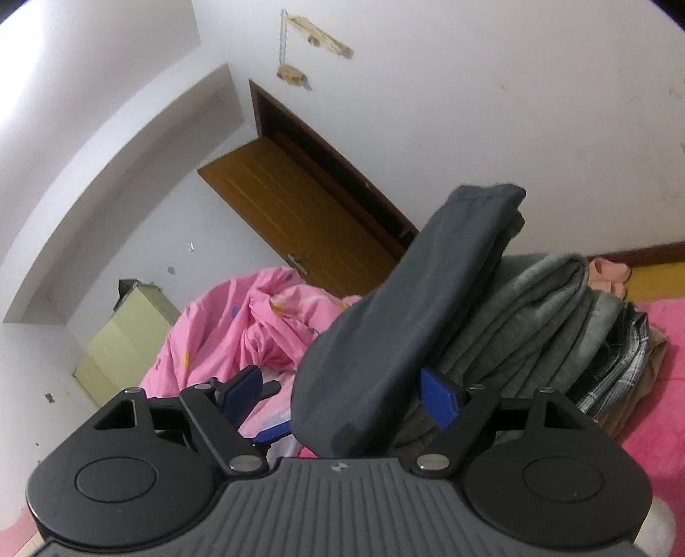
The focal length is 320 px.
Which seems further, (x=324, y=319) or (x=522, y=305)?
(x=324, y=319)

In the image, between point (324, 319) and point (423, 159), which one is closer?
point (324, 319)

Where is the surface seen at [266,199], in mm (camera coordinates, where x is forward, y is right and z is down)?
(2426, -597, -622)

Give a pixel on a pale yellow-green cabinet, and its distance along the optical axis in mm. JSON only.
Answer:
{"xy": [124, 339], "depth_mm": 1936}

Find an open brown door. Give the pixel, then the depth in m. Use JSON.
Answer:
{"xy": [296, 214], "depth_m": 2.492}

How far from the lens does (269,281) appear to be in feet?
3.832

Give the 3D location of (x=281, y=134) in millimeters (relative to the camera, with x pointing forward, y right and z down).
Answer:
(2592, -526, -1267)

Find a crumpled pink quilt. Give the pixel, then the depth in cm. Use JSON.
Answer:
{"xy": [240, 330], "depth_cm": 95.8}

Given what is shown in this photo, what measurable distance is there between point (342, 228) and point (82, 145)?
7.457 feet

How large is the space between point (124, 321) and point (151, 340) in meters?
0.260

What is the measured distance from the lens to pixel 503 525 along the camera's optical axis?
35 millimetres

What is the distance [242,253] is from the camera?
2552 mm

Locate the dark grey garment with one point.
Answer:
(407,317)

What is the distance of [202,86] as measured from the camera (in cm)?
195.4

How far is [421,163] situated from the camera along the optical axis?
138.5cm

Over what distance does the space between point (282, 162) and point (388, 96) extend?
1656mm

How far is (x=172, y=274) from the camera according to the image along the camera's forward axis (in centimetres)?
245.5

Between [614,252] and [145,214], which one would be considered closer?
[614,252]

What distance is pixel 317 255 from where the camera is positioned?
7.993 ft

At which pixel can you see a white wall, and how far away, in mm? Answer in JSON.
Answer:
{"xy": [472, 107], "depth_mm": 899}

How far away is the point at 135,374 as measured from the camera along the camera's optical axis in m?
1.920

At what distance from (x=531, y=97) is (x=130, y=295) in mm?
2543
